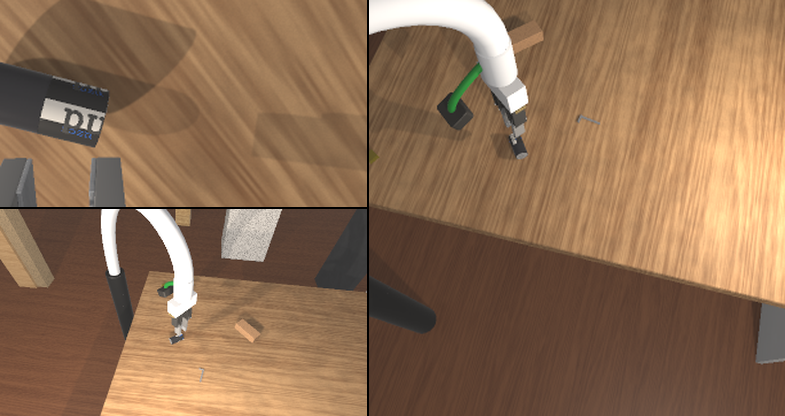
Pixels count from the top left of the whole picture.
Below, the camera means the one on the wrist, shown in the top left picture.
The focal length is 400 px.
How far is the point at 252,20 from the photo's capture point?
17.6 cm

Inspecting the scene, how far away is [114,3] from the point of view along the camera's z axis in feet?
0.537

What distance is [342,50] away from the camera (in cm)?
18.8

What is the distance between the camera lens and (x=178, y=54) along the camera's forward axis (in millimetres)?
178

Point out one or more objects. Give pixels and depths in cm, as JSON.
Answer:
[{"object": "battery", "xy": [44, 104], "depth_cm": 15.3}]

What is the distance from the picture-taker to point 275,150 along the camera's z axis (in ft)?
0.683
